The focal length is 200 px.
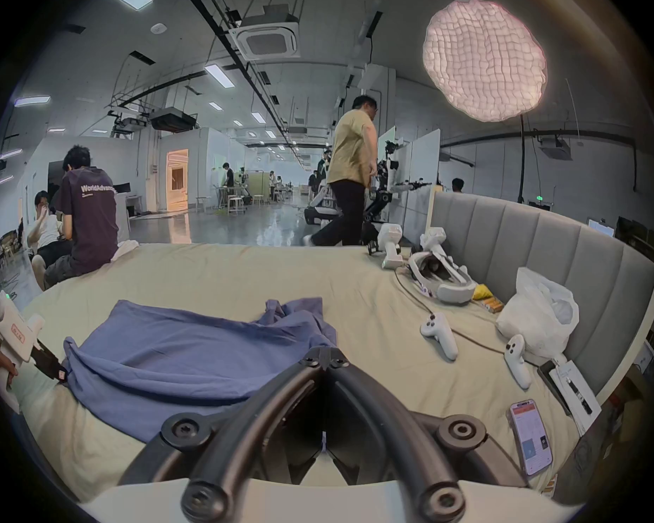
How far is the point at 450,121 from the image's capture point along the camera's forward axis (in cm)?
534.8

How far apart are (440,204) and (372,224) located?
1685 millimetres

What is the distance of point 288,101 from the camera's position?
5761 millimetres

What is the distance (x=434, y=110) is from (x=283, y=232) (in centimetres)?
693.9

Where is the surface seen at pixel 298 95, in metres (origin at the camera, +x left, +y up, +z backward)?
(1.026, 5.972, -5.564)

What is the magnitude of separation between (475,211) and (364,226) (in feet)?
6.36

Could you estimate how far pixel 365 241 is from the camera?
8.522 feet

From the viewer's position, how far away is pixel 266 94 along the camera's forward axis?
16.566 feet

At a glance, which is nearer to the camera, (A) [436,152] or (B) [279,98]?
(A) [436,152]

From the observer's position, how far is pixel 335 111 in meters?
6.13

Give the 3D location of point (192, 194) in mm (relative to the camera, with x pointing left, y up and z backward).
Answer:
(4621, 2304, -5657)

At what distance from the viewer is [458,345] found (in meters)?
0.38

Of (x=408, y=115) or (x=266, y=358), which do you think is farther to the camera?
(x=408, y=115)

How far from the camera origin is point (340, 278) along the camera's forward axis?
68.5cm

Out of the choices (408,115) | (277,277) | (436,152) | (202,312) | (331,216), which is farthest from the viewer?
(408,115)

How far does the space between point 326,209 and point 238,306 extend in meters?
3.67

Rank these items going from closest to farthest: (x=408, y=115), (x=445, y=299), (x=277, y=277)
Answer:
(x=445, y=299) → (x=277, y=277) → (x=408, y=115)

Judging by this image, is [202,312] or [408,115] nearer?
[202,312]

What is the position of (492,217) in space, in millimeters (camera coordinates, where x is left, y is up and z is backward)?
(-631, 166, -582)

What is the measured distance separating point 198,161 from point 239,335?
7355 mm

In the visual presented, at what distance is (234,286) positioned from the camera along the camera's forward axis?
1.875 feet

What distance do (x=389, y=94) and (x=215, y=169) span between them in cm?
621.4

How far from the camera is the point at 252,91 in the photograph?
4.65m
